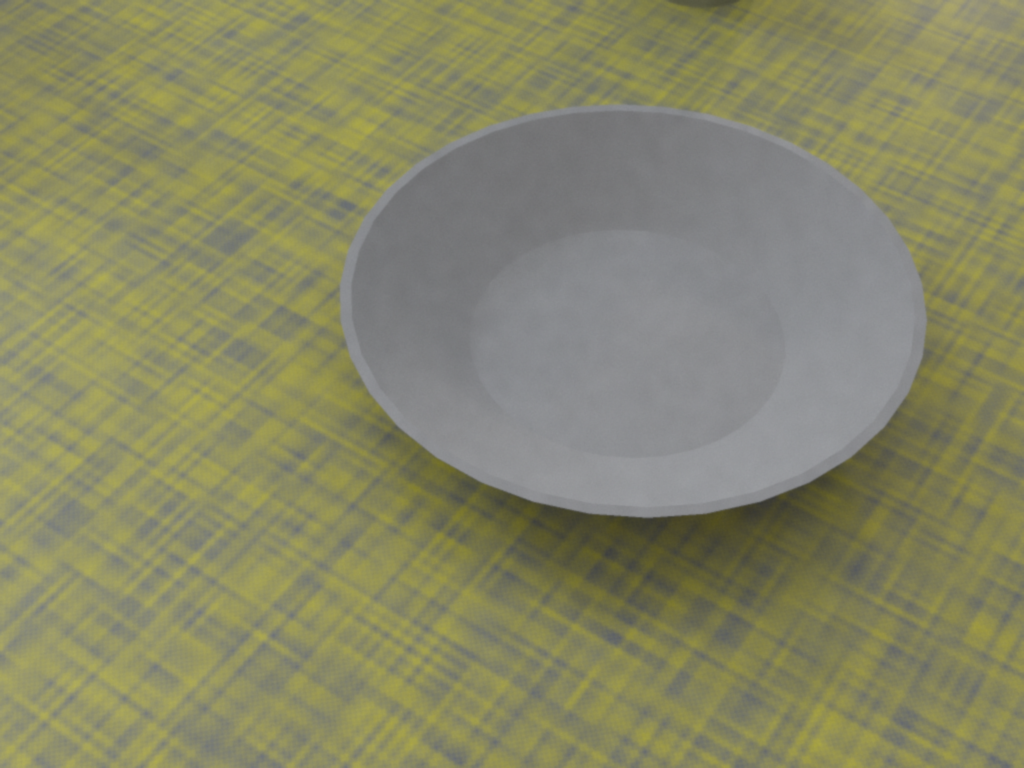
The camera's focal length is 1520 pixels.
Tell me how far into the scene the plate located at (633, 310) sits, measured from the camera. In millimeters, please. A rough figure will do. Answer in a sentence. I'd say 424 mm.
how far away is the spot at pixel (605, 169) from the camera in this shot
In millimeters, please. A rough figure will do. Tell me briefly. About 450 mm from the camera.
the depth at the spot at pixel (765, 335) in millimeters? A rough figure will do. Tell me briefly. 417 mm, roughly.
Depth of the spot at pixel (407, 305) from the viewer in millimeters? A rough figure will do. Tell me briefly. Depth: 411 mm.
Can you estimate how far the plate located at (633, 310) is from the spot at pixel (735, 369) in millimeters? A rough figure will do. Answer in a sentence. The distance is about 35 mm.
What's the distance from my viewpoint to the spot at pixel (735, 369) in millimeters? A rough figure will do. Tell me briefly. Maybe 409 mm.
Camera-to-spot at pixel (691, 687) range in millimeters? A rough figure will do. Tell me briefly. Depth: 348 mm.
Estimate the camera's range to the spot at pixel (610, 337). In millimeters, please. A rough figure will do. Tell me briefly. Estimated at 417 mm.
